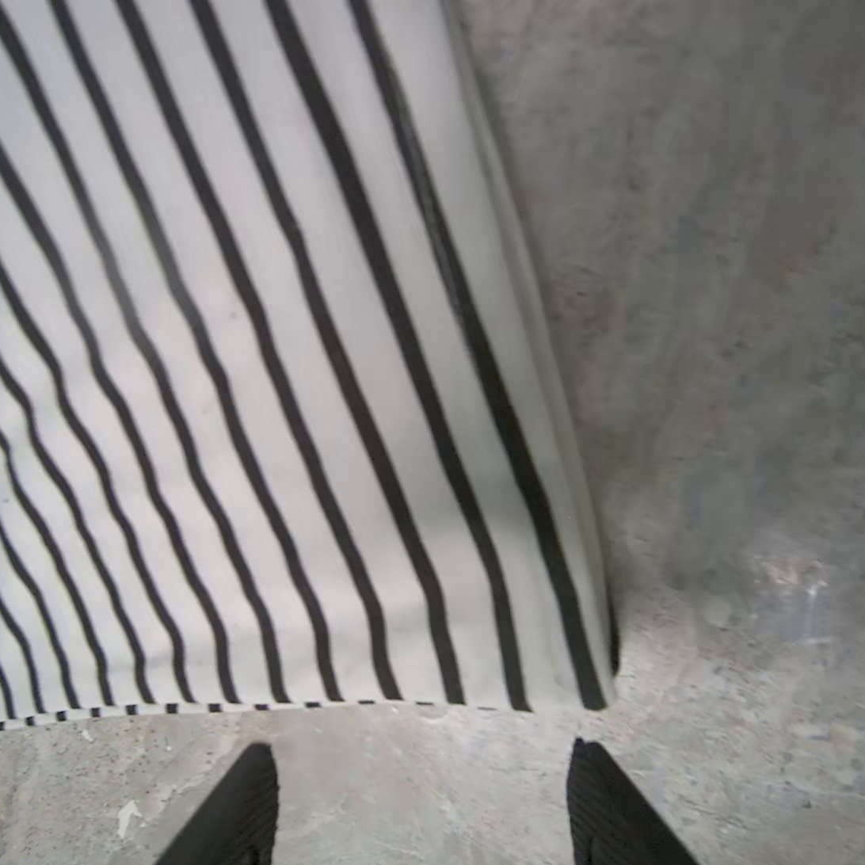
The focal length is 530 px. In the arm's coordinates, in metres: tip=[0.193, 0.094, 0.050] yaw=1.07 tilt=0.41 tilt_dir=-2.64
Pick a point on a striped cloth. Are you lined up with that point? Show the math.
Striped cloth: pixel (106, 421)
Going straight down, the gripper lands at: (474, 629)
Gap right in the image ≈ -0.116 m
Gap up in the image ≈ 0.045 m
Image right, in the arm's axes = (cos(yaw), sin(yaw)) = (cos(1.07), sin(1.07)) = (0.480, 0.877)
Image up, in the arm's axes = (-sin(yaw), cos(yaw)) = (-0.877, 0.480)
Move = gap right × image right + gap up × image up = -0.116 × (0.480, 0.877) + 0.045 × (-0.877, 0.480) = (-0.095, -0.080) m
Target = tip + move = (0.193, 0.094) + (-0.095, -0.080) = (0.098, 0.014) m
Distance to move = √((-0.095)² + (-0.080)²) = 0.124 m
Lined up (within 0.02 m)? 0.124 ≥ 0.02, so no
